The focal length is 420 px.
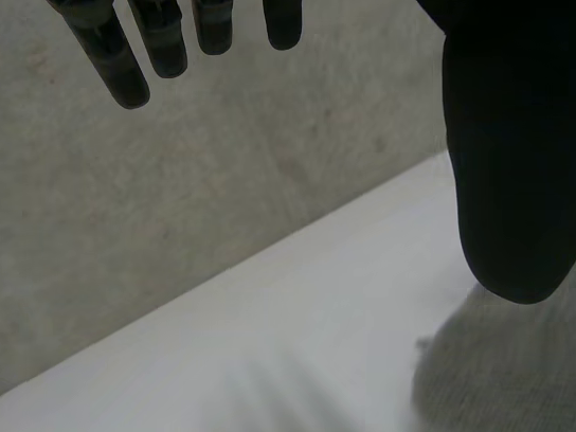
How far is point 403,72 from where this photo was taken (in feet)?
2.60

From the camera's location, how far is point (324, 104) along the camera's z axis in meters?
0.75

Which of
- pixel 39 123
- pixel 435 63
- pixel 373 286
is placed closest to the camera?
pixel 373 286

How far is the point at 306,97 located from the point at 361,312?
0.44 metres

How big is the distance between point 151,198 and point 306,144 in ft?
0.92

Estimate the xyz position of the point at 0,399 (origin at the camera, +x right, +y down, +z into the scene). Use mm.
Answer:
(-413, 264, 610)

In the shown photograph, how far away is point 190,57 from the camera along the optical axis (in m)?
0.66

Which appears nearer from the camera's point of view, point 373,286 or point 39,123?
point 373,286

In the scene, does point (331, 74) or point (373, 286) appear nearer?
point (373, 286)

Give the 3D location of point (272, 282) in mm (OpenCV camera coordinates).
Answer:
(-21, 93, 588)

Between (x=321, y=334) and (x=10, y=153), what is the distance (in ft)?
1.67

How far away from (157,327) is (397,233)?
36.8 centimetres

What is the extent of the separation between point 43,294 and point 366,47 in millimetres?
683

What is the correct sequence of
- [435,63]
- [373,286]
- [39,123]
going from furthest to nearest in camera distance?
[435,63]
[39,123]
[373,286]

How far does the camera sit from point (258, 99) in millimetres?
706

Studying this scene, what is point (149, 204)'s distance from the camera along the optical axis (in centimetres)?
66.7

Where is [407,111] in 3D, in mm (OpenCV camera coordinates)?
(234, -205, 805)

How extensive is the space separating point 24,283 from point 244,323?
354 mm

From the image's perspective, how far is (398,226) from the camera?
0.58m

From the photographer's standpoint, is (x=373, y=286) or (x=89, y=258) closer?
(x=373, y=286)

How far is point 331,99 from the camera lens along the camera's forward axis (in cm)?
75.0

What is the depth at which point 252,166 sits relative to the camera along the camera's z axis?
0.71 metres

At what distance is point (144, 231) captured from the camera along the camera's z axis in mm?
668
